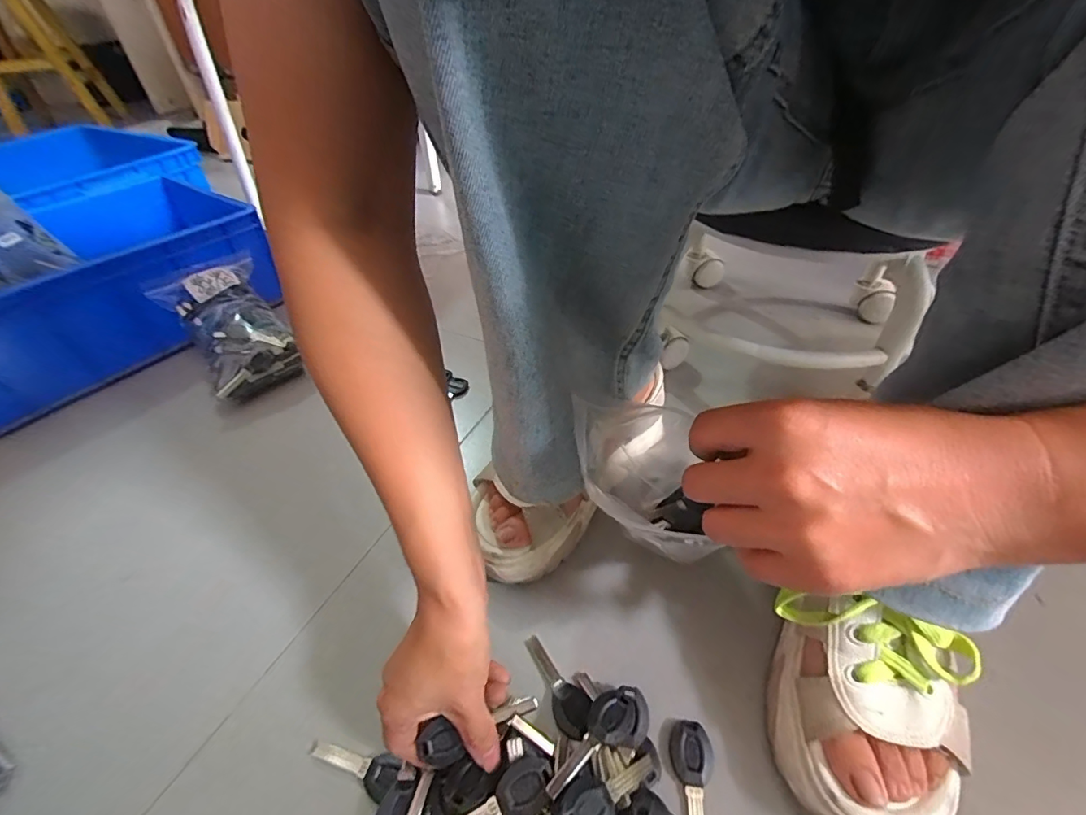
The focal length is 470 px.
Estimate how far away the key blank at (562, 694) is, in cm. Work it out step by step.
Opposite edges: (536, 636), (576, 740)
True size ~ 7.9 cm
Size in pixels = sqrt((576 - 536)**2 + (740 - 636)**2) = 111 px
Distance = focal length * true size / size in pixels = 470 * 7.9 / 111 = 33.5 cm
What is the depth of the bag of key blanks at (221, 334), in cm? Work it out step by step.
Opposite edges: (191, 269), (263, 392)
True size ~ 18.4 cm
Size in pixels = sqrt((263 - 191)**2 + (392 - 269)**2) = 143 px
Distance = focal length * true size / size in pixels = 470 * 18.4 / 143 = 60.5 cm
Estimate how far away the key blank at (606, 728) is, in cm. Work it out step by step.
Opposite edges: (547, 785), (648, 719)
True size ~ 7.5 cm
Size in pixels = sqrt((648 - 547)**2 + (785 - 719)**2) = 121 px
Distance = focal length * true size / size in pixels = 470 * 7.5 / 121 = 29.1 cm
